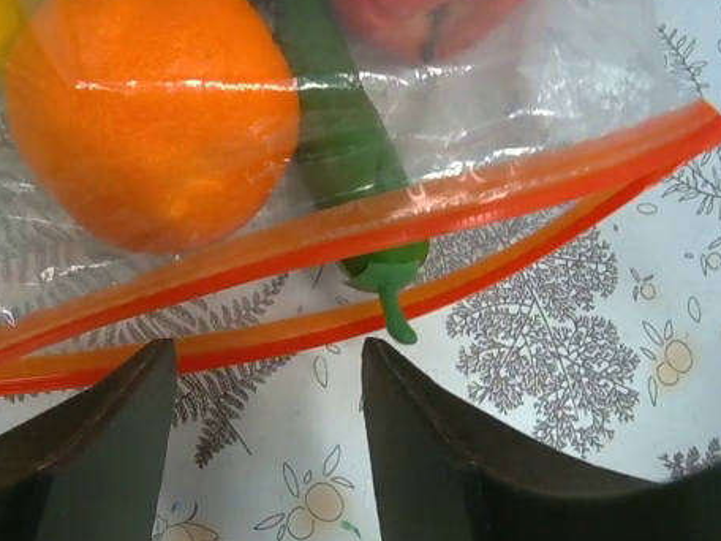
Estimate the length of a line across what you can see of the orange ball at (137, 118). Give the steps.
Real span ≈ 6.7 cm
Edge pixels: (57, 199), (251, 5)
Span in the image = sqrt((251 - 57)^2 + (199 - 5)^2) = 274 px
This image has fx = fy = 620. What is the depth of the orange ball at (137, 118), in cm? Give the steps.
Distance = focal length * real span / span in the image = 620 * 6.7 / 274 = 15.2 cm
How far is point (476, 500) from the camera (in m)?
0.06
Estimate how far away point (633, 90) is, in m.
0.22
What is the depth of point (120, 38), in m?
0.14
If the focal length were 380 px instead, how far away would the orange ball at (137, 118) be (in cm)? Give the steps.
Distance = focal length * real span / span in the image = 380 * 6.7 / 274 = 9.3 cm
